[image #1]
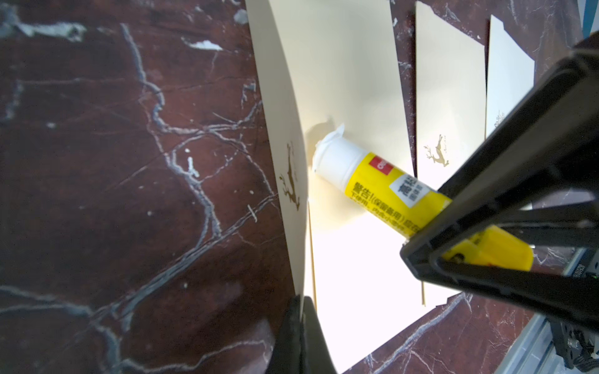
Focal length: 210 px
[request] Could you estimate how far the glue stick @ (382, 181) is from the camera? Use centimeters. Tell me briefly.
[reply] The depth of the glue stick @ (382, 181) is 9.6 centimetres.
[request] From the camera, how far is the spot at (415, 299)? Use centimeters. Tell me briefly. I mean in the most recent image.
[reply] The scene depth at the spot at (415, 299) is 15.6 centimetres.
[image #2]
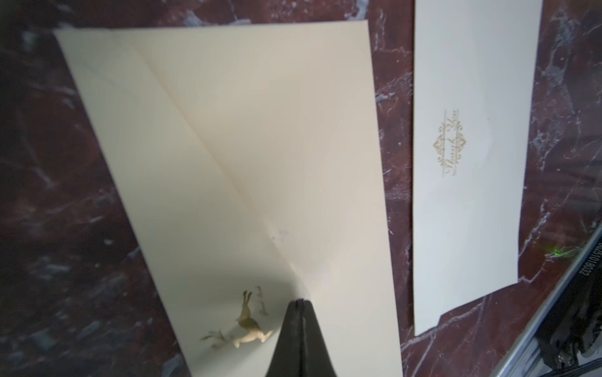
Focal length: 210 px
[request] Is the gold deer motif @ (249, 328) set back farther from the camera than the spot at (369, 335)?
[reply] no
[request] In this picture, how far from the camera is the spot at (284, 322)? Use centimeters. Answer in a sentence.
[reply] Along the camera's viewing axis, the spot at (284, 322) is 7.9 centimetres out.
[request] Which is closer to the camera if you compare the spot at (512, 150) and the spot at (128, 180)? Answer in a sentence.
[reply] Of the spot at (128, 180) and the spot at (512, 150), the one nearer the lens is the spot at (128, 180).
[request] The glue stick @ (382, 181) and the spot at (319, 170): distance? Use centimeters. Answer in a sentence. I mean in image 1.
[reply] The direct distance between the glue stick @ (382, 181) and the spot at (319, 170) works out to 3.4 centimetres.
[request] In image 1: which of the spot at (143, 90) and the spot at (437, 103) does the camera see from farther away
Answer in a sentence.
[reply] Looking at the spot at (143, 90) and the spot at (437, 103), the one further back is the spot at (437, 103).
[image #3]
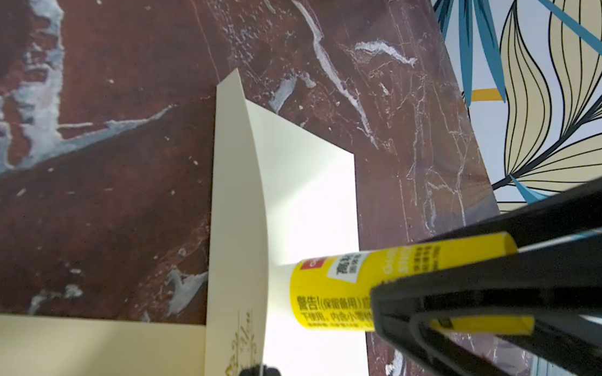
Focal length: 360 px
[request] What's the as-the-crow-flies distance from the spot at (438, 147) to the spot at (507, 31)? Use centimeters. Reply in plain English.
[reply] Straight-line distance, the spot at (438, 147) to the spot at (507, 31): 24.0 centimetres.
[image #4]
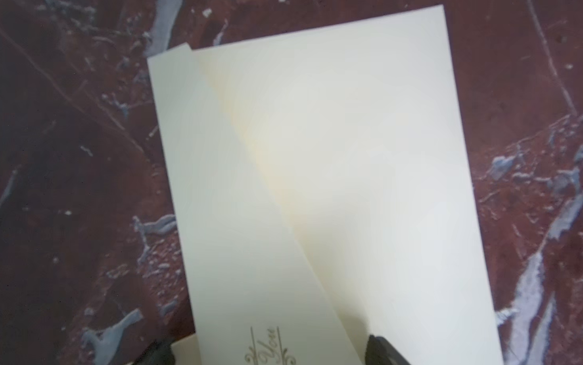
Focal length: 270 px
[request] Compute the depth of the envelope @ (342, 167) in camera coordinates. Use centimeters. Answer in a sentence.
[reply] Seen from the camera, the envelope @ (342, 167) lies at a depth of 10.3 centimetres.
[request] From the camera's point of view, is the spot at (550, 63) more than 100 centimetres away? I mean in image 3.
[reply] no
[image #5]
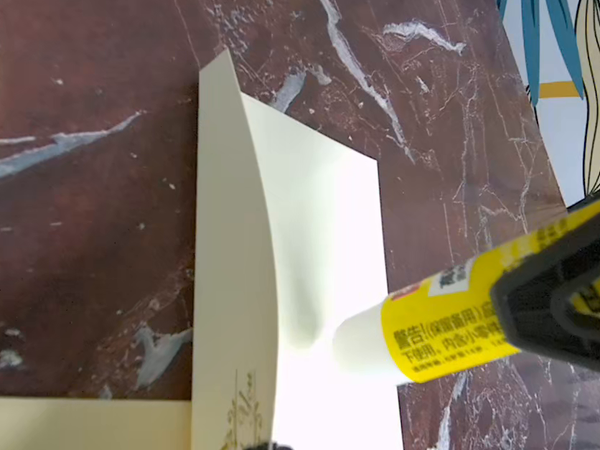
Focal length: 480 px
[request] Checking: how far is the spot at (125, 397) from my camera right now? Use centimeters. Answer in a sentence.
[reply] In camera coordinates, the spot at (125, 397) has a depth of 12.7 centimetres.
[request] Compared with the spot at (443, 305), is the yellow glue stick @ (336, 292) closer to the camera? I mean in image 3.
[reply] no
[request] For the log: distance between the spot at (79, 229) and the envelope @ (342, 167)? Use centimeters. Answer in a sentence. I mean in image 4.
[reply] The segment joining the spot at (79, 229) and the envelope @ (342, 167) has a length of 10.0 centimetres.
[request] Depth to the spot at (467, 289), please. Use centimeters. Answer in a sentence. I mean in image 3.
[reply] The estimated depth of the spot at (467, 289) from the camera is 9.4 centimetres.
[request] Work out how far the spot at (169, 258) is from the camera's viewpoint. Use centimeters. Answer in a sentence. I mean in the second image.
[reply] From the look of it, the spot at (169, 258) is 8.1 centimetres from the camera.
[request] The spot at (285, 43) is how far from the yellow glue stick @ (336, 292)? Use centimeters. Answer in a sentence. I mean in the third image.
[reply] The yellow glue stick @ (336, 292) and the spot at (285, 43) sit about 14.3 centimetres from each other.
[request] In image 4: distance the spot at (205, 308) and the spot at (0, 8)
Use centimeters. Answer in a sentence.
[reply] The vector from the spot at (205, 308) to the spot at (0, 8) has a length of 12.6 centimetres.
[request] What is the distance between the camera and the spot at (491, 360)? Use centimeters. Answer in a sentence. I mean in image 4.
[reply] Relative to the camera, the spot at (491, 360) sits at a depth of 10.7 centimetres.
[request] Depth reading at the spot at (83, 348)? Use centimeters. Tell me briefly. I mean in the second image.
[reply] The scene depth at the spot at (83, 348) is 7.5 centimetres.
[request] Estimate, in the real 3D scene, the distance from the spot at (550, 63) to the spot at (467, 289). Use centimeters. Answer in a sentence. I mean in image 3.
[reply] The straight-line distance between the spot at (550, 63) and the spot at (467, 289) is 51.7 centimetres.
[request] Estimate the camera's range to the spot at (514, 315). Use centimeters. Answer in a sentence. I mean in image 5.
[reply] The image puts the spot at (514, 315) at a depth of 11.7 centimetres.
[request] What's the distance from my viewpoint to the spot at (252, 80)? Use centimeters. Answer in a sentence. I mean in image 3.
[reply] From where the picture was taken, the spot at (252, 80) is about 18.4 centimetres away.
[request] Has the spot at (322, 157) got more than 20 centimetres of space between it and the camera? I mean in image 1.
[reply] no
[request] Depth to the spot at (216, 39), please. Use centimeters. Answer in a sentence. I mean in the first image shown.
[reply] Along the camera's viewing axis, the spot at (216, 39) is 10.3 centimetres out.
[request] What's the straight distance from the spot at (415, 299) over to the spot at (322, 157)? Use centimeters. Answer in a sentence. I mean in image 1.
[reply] As the crow flies, the spot at (415, 299) to the spot at (322, 157) is 12.7 centimetres.
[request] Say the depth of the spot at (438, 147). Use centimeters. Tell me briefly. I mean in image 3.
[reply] The spot at (438, 147) is at a depth of 38.2 centimetres.
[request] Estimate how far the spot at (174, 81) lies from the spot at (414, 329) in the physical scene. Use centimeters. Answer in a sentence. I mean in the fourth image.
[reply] The vector from the spot at (414, 329) to the spot at (174, 81) has a length of 12.6 centimetres.
